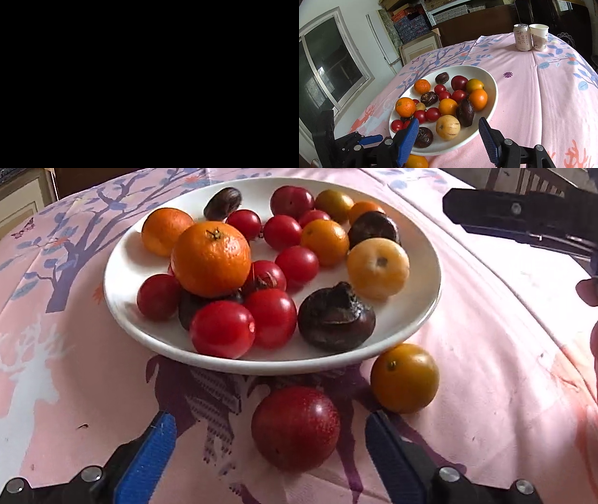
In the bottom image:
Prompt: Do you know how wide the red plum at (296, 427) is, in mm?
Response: 38

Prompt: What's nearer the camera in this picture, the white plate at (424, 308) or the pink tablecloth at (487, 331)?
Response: white plate

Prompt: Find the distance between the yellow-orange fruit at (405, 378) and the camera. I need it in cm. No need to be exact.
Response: 13

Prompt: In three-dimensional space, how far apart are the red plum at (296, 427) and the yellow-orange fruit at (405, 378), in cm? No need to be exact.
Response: 6

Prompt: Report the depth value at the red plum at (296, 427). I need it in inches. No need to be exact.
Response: 4

